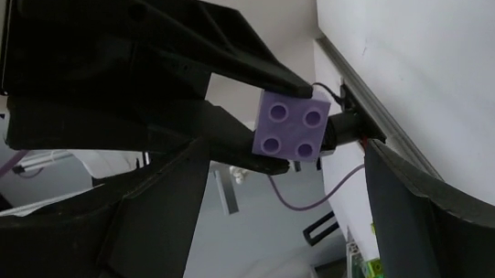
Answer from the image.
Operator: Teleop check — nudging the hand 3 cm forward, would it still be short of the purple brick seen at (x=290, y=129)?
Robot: No.
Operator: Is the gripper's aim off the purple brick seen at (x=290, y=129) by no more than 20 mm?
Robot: Yes.
